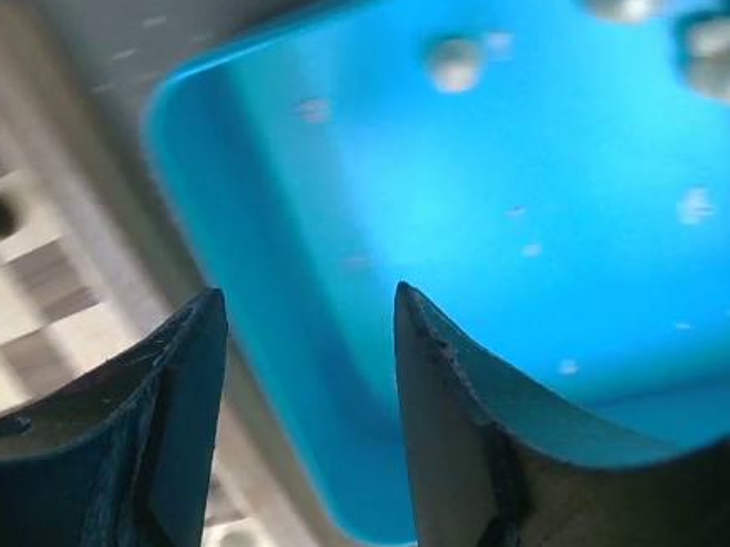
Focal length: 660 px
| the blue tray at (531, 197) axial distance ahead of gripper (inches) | 2.9 |
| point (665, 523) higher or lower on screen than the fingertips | lower |
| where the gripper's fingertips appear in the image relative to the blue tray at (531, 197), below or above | below |
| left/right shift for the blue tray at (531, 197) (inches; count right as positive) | +3.0 |
